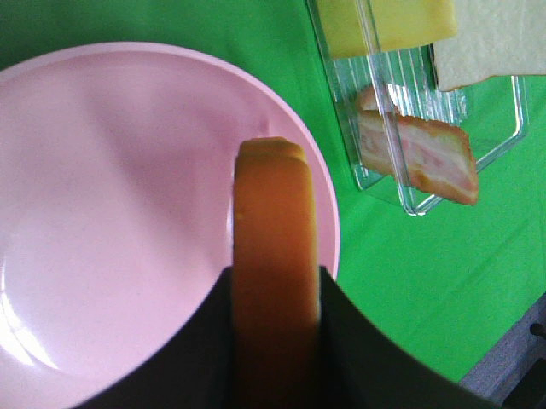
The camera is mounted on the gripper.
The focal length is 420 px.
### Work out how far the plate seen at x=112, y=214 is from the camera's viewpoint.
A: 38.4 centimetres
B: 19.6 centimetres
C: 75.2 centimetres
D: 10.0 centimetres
B

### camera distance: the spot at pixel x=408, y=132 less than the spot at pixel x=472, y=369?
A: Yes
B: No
A

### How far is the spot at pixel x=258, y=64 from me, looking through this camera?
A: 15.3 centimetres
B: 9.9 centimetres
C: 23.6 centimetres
C

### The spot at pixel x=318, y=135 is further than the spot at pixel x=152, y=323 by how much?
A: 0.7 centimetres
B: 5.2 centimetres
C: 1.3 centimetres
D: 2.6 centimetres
B

